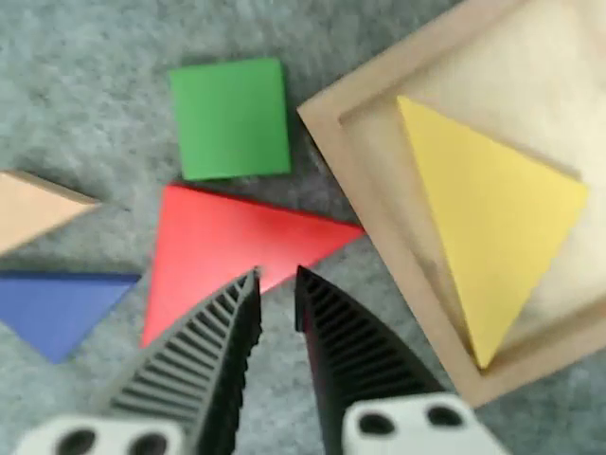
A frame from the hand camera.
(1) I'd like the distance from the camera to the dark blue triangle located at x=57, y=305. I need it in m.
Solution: Looks like 0.154 m.
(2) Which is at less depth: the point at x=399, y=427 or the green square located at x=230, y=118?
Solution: The point at x=399, y=427, by the look of it.
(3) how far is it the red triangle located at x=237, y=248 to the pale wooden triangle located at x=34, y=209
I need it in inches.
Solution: Roughly 2.8 in in a straight line.
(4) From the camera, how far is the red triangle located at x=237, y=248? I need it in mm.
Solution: The camera is 146 mm from the red triangle located at x=237, y=248.
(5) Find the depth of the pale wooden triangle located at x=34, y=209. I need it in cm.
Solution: Maybe 14.9 cm.
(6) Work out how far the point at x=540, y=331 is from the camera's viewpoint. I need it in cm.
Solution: Estimated at 15.4 cm.
